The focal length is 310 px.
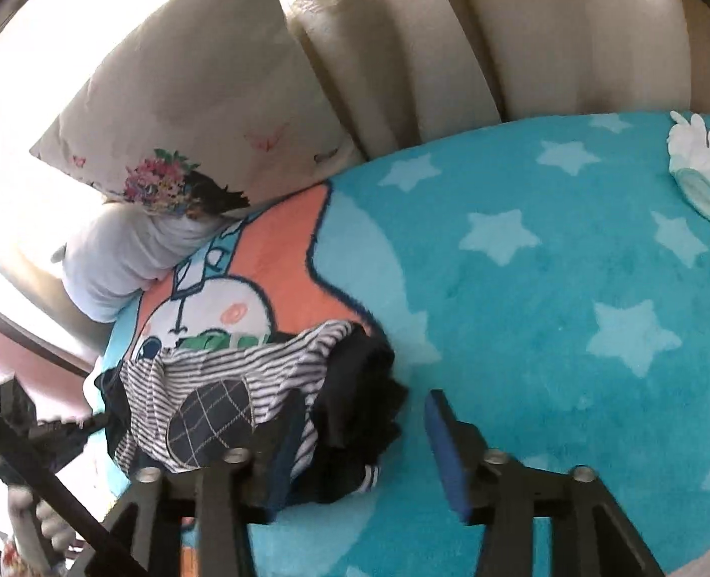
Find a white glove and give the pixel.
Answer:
(701,156)

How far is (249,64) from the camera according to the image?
19.1 cm

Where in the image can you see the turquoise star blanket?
(546, 291)

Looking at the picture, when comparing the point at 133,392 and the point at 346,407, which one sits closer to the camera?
the point at 346,407

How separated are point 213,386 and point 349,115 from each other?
0.993 ft

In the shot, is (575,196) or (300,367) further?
(575,196)

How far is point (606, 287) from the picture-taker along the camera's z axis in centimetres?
15.3

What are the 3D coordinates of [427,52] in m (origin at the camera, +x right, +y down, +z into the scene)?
(0.064, -0.224, 0.221)

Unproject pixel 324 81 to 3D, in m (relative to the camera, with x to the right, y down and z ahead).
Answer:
(-0.032, -0.208, 0.256)

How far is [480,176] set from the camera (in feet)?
0.81

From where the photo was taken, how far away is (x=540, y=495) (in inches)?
2.21

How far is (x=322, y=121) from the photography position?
0.936 feet

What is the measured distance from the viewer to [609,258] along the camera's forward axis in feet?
0.53

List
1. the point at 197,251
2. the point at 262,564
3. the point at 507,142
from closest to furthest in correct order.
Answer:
the point at 262,564, the point at 507,142, the point at 197,251

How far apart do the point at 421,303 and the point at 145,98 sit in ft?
0.95

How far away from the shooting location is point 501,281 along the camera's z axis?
19.4 centimetres

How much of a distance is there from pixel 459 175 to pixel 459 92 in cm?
9.9

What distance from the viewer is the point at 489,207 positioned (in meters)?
0.23

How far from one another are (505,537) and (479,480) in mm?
22

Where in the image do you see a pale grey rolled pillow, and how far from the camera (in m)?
(120, 266), 0.391 m

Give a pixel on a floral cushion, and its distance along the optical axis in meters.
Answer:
[169, 135], 0.223 meters
